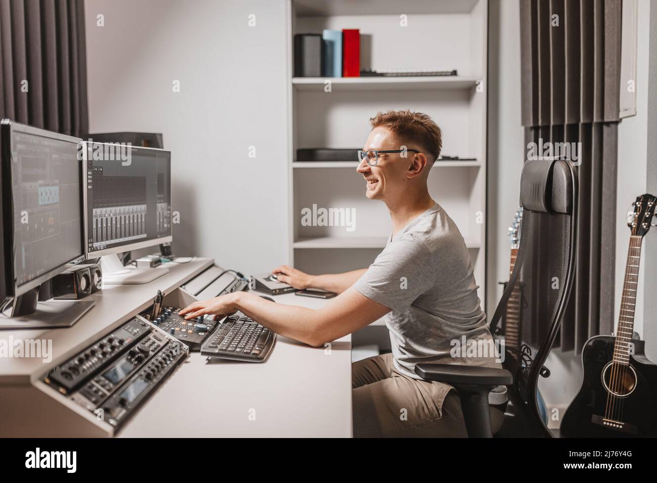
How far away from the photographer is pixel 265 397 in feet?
3.72

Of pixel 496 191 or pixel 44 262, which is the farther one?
pixel 496 191

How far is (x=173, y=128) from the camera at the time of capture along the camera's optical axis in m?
2.77

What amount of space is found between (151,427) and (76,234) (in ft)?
2.47

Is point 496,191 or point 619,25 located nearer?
point 619,25

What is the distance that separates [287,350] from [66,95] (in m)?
1.79

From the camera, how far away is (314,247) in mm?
2584

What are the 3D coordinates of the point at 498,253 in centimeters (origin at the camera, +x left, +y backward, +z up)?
(-90, -276, -6)

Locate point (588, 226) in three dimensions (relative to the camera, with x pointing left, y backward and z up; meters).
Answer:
(-1.18, -2.36, 0.07)

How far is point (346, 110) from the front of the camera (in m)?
2.77

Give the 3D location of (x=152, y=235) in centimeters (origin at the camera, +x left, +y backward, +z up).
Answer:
(74, -217, 3)

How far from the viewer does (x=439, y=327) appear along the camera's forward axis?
58.4 inches

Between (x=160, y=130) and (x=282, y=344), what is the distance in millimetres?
1736

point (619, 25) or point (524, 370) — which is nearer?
point (524, 370)

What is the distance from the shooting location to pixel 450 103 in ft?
8.95

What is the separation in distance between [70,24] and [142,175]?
1.04 metres

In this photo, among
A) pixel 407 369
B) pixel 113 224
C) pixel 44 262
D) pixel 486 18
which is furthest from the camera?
pixel 486 18

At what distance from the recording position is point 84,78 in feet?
8.75

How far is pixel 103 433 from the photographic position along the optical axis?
0.95 metres

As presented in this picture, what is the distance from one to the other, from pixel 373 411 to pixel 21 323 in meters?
0.90

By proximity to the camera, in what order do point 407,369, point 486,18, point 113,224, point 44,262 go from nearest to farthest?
point 44,262
point 407,369
point 113,224
point 486,18

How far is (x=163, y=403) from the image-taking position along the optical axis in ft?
3.63

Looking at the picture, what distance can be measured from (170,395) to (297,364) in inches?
13.0
